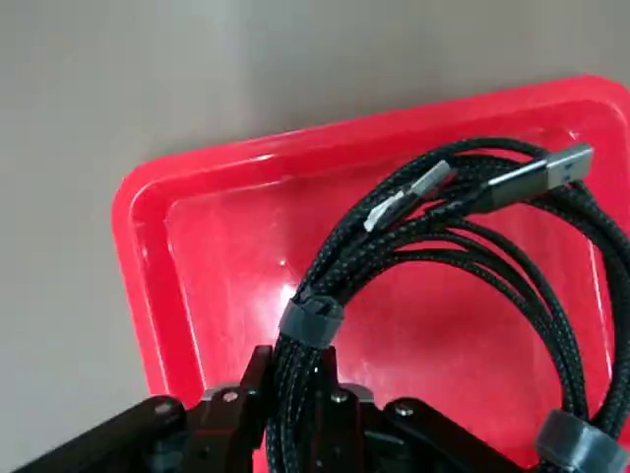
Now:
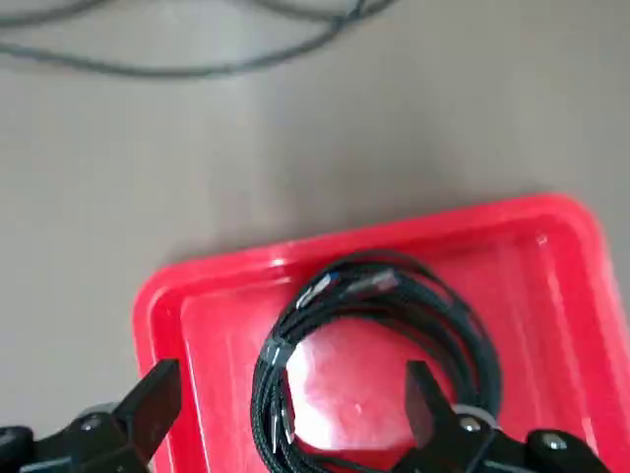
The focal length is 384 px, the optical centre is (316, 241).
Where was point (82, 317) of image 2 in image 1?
[59, 222]
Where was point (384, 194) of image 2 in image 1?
[396, 82]
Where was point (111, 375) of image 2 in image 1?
[96, 285]
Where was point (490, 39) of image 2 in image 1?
out of view
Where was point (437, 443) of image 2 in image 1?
on the gripper
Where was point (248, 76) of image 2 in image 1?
out of view
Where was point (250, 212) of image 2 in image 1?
[242, 102]
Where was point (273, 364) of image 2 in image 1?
moved
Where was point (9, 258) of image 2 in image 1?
out of view
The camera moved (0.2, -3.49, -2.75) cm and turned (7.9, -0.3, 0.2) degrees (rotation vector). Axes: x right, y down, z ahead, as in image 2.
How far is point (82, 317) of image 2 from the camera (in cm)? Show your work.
In image 1: (59, 222)
Lens distortion: small
With the camera's turn undone = (59, 222) rotated by (-7.9, 0.3, -0.2) degrees = (61, 276)
Shift in y = 276 - 317 = -41 px
Pixels from centre = 276 - 241 = 35 px
Depth = (focal length × move down - pixels from centre × move ahead) / shift = (384 × (-3.49) - 35 × (-2.75)) / (-41) = (-1340.16 - (-96.25)) / (-41) = -1243.91 / (-41) = 30.3 cm
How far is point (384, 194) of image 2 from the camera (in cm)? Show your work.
In image 1: (396, 82)
Lens distortion: small
With the camera's turn undone = (396, 82) rotated by (-7.9, 0.3, -0.2) degrees = (394, 141)
Shift in y = 141 - 194 = -53 px
Pixels from centre = 141 - 241 = -100 px
Depth = (focal length × move down - pixels from centre × move ahead) / shift = (384 × (-3.49) - (-100) × (-2.75)) / (-53) = (-1340.16 - 275) / (-53) = -1615.16 / (-53) = 30.5 cm
